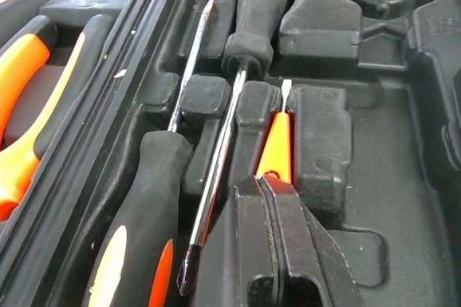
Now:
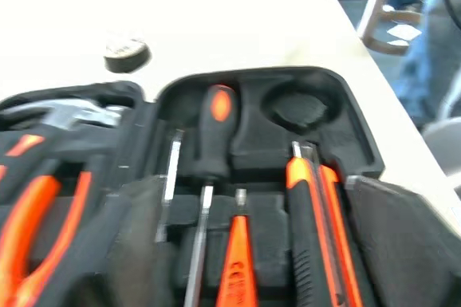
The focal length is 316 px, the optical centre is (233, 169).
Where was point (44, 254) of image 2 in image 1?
[21, 132]
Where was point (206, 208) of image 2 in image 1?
[237, 97]
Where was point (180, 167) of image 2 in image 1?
[208, 45]
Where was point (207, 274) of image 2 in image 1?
[230, 182]
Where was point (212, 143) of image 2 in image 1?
[255, 13]
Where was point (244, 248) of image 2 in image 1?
[284, 155]
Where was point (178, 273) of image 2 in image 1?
[191, 176]
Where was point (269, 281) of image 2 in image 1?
[314, 201]
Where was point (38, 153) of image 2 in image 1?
[25, 7]
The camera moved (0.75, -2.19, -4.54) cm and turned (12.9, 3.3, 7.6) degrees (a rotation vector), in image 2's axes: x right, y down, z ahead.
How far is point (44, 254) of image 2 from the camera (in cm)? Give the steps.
Match in image 1: (21, 132)
Lens distortion: small
Corrected for the turn = (21, 132) rotated by (-12.9, -3.3, -7.6) degrees = (-7, 234)
Shift in x = -7 − 44 = -51 px
Pixels from centre = -7 − 233 = -240 px
Depth = (focal length × move right − pixels from centre × move ahead) / shift = (316 × 0.75 − (-240) × (-4.54)) / (-51) = (237 − 1089.6) / (-51) = -852.6 / (-51) = 16.7 cm
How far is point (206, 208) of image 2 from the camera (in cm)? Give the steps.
Match in image 1: (237, 97)
Lens distortion: small
Corrected for the turn = (237, 97) rotated by (-12.9, -3.3, -7.6) degrees = (214, 170)
Shift in y = 170 − 208 = -38 px
Pixels from centre = 170 − 169 = 1 px
Depth = (focal length × move down − pixels from centre × move ahead) / shift = (316 × (-2.19) − 1 × (-4.54)) / (-38) = (-692.04 − (-4.54)) / (-38) = -687.5 / (-38) = 18.1 cm
